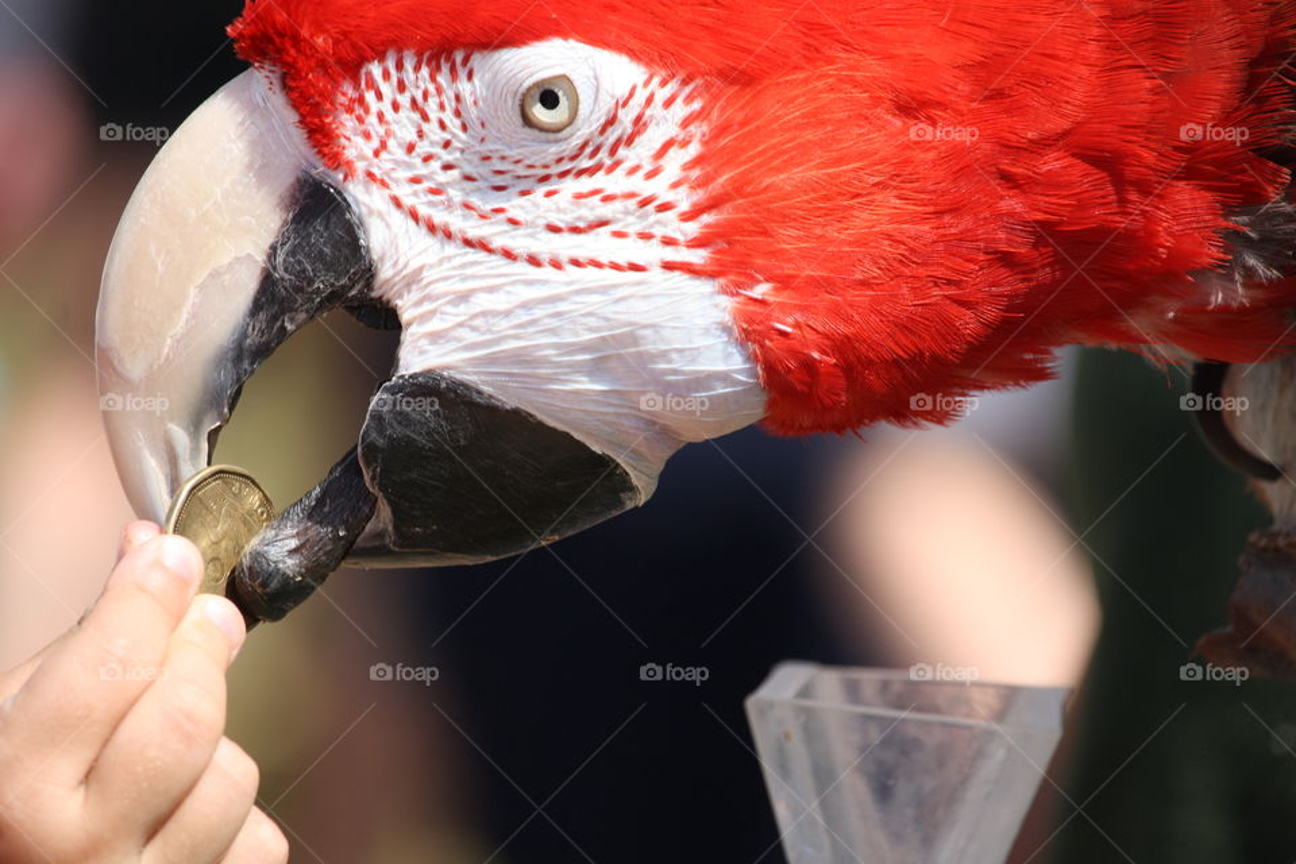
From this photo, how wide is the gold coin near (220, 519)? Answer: about 2.2 cm
